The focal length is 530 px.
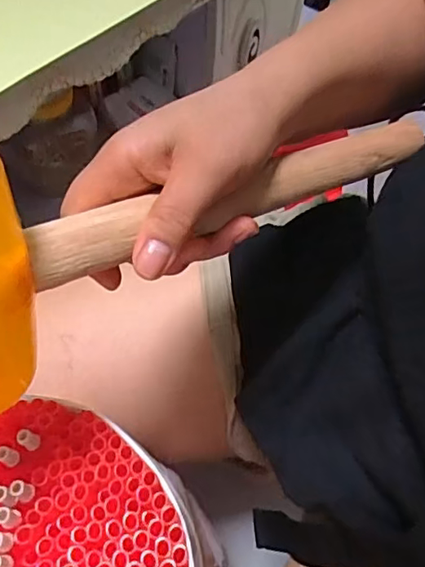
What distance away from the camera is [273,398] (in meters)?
0.40

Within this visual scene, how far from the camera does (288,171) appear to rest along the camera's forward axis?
288 millimetres

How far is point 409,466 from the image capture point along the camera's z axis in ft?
1.03

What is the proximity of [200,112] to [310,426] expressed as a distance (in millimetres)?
228

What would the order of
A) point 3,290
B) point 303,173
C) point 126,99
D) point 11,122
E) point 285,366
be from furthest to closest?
point 126,99, point 11,122, point 285,366, point 303,173, point 3,290

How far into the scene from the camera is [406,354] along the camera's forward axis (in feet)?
1.00

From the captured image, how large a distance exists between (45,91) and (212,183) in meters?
0.37

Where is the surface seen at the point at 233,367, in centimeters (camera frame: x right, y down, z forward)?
(1.7, 6.5, 44.3)

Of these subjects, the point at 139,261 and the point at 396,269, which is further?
the point at 396,269

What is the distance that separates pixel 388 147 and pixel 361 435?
17.8 cm

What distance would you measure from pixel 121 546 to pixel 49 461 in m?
0.06

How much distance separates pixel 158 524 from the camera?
0.980 ft

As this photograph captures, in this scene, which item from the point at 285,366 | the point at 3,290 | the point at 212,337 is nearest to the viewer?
the point at 3,290

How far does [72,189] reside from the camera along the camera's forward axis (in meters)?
0.25

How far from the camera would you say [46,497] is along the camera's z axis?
0.30m

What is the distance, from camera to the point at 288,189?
28.8 cm

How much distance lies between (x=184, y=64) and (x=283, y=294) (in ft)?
2.06

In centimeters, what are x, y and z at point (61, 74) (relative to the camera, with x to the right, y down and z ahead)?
(-15.7, -21.7, 52.9)

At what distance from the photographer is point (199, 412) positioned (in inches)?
17.61

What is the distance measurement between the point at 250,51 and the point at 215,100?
0.65 meters

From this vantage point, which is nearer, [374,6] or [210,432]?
[374,6]

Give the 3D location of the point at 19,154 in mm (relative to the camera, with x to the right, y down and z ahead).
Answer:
(-275, -186, 739)

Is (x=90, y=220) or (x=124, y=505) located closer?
(x=90, y=220)
